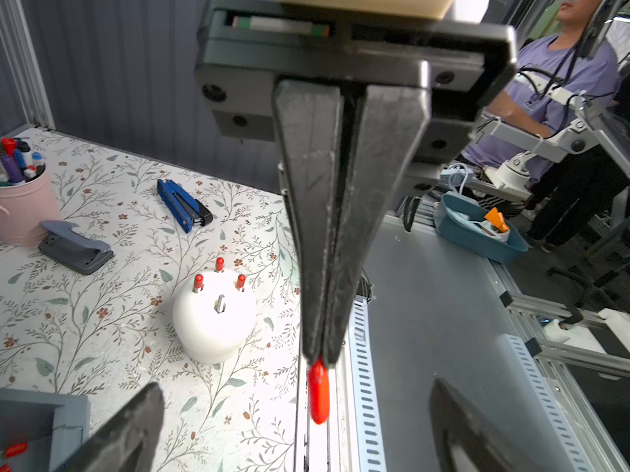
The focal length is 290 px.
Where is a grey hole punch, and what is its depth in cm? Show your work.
Position in the image: (81, 254)
Opposite edges: (48, 232), (103, 265)
Size in pixels = √((103 − 48)² + (265 − 232)²) = 64 px
Actual size ≈ 11.6 cm
Depth = focal length × actual size ÷ size in pixels = 290 × 11.6 ÷ 64 = 52.6 cm
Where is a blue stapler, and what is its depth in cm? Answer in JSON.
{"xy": [191, 212], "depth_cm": 62.4}
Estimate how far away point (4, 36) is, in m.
0.638
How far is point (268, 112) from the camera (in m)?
0.105
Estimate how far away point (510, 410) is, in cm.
51.4
